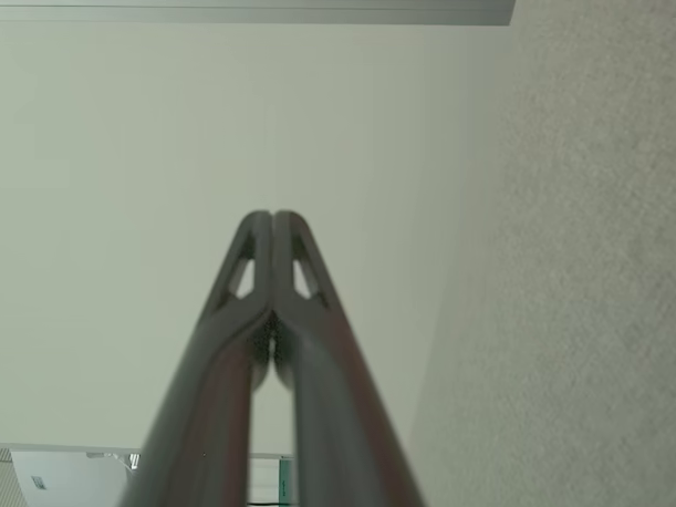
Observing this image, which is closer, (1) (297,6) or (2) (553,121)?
(2) (553,121)

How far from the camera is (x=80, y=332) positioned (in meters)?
0.991

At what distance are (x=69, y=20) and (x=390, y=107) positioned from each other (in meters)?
0.427

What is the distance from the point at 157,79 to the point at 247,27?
0.141 meters

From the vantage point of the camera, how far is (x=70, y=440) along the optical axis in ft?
4.006

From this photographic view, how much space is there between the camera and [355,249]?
88.2 cm

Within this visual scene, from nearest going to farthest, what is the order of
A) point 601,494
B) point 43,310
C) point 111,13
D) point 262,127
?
1. point 601,494
2. point 111,13
3. point 262,127
4. point 43,310

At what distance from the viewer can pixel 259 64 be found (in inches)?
26.66

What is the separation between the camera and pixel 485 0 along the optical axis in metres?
0.642

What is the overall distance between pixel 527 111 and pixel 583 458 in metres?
0.187

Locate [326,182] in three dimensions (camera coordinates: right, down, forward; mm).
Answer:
(-15, -105, 796)

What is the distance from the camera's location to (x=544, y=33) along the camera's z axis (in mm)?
301

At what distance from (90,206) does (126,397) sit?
0.494 metres

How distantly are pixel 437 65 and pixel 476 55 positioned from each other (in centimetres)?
4.9

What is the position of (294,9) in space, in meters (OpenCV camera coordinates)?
(-0.050, -0.295, 0.632)

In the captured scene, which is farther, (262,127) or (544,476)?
(262,127)

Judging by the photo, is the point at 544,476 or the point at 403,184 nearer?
the point at 544,476

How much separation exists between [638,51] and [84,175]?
2.435ft

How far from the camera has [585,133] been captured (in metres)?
0.256

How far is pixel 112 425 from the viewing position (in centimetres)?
119.0

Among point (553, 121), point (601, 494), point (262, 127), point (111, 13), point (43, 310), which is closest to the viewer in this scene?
point (601, 494)

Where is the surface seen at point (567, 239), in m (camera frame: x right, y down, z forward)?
(0.110, -0.007, 0.273)

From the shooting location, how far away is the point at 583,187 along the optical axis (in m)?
0.258
